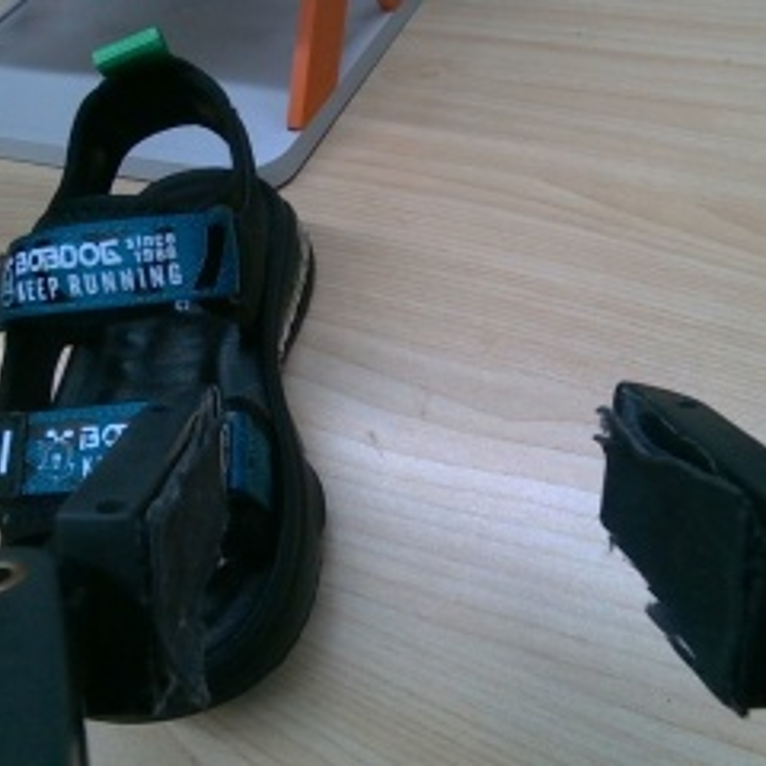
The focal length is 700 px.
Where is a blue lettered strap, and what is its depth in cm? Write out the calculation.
Location: (148, 260)
Endpoints: (106, 220), (117, 309)
Span in pixels = √((117 − 106)² + (309 − 220)²) = 90 px
Actual span ≈ 1.9 cm
Depth = focal length × actual span / span in pixels = 700 × 1.9 / 90 = 14.8 cm
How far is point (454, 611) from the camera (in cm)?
18.1
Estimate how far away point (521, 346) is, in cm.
23.0
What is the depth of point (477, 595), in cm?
18.3
